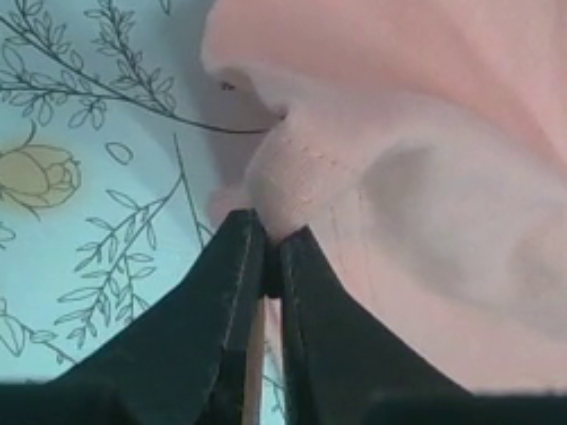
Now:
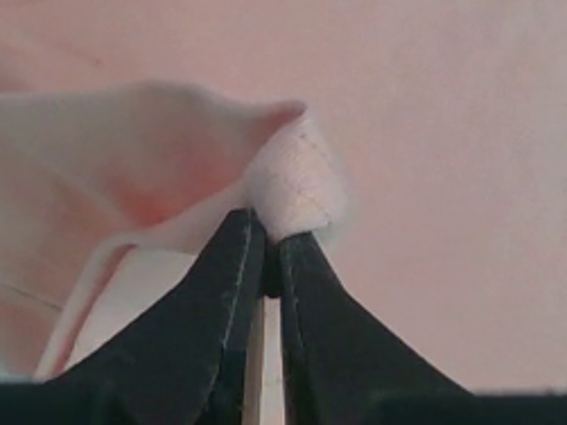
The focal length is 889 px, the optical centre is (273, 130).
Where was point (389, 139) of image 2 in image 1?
out of view
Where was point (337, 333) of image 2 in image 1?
on the gripper
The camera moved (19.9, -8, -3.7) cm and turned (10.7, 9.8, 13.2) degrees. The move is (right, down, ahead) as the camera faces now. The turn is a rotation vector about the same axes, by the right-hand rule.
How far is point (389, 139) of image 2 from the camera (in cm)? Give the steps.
Match in image 1: out of view, so can't triangulate
Estimated depth ~ 36.4 cm
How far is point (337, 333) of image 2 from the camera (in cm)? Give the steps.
Match in image 1: it moves with the camera, so can't triangulate
Estimated depth ~ 9.4 cm
